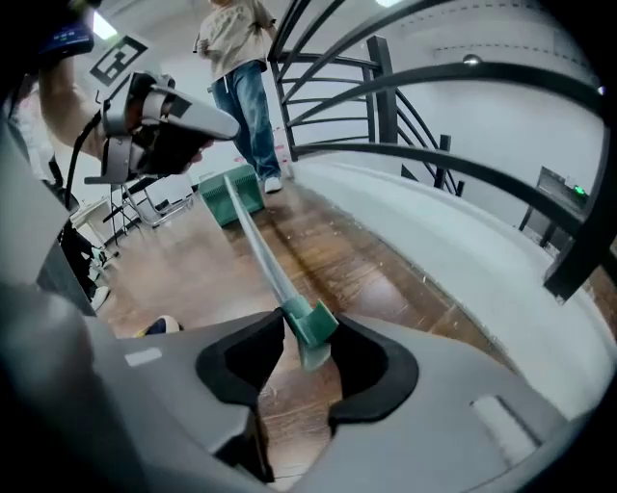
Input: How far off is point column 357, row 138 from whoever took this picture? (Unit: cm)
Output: 116.9 cm
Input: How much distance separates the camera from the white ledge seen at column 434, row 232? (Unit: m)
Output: 0.249 m
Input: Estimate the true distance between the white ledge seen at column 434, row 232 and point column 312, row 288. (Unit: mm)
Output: 283 mm
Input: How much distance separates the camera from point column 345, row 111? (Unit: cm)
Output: 197.3 cm
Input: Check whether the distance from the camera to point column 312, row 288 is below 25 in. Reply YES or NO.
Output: YES
